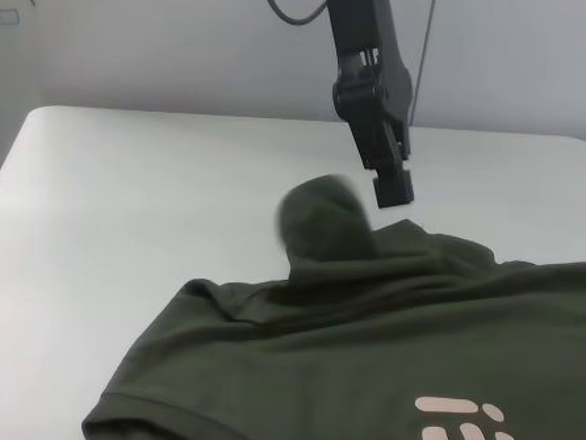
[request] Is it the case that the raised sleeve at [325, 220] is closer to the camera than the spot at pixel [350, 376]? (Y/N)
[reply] N.
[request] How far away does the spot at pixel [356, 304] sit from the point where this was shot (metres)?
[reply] About 0.521 metres.
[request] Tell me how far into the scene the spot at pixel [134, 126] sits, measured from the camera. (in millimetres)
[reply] About 769 millimetres.
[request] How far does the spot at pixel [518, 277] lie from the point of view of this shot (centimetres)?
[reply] About 57.0 centimetres.
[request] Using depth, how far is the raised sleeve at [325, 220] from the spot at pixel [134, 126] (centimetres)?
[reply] About 28.5 centimetres.
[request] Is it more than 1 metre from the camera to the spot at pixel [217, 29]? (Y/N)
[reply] N.
